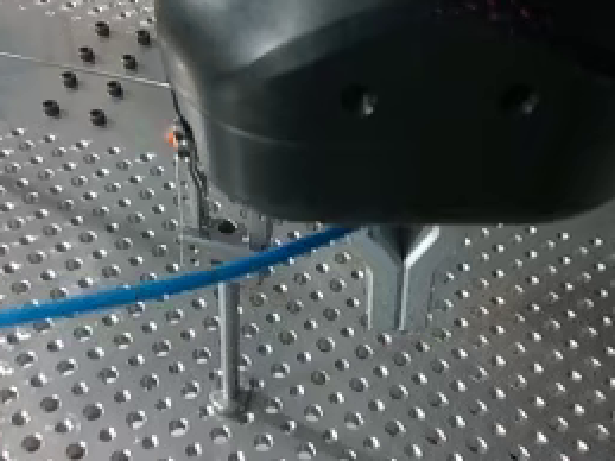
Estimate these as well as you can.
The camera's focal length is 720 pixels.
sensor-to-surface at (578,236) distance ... 44 centimetres
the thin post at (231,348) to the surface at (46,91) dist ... 26 centimetres
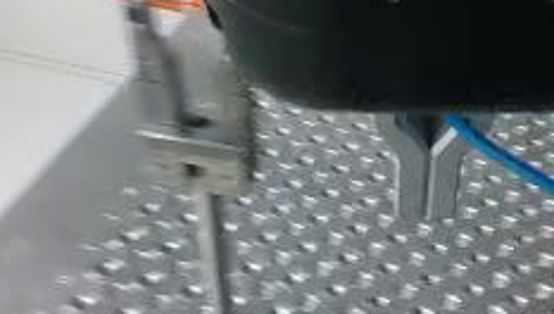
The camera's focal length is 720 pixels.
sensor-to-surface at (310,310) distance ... 32 centimetres
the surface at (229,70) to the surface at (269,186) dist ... 18 centimetres
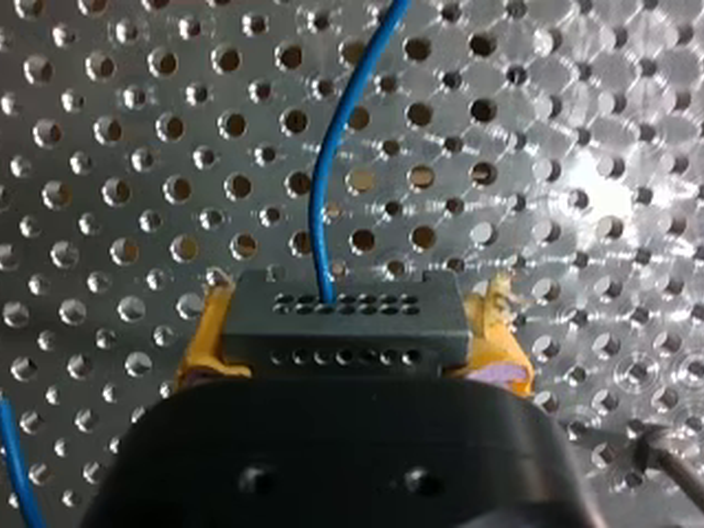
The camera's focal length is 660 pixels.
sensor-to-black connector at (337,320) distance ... 12 centimetres
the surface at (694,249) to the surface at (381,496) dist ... 19 centimetres
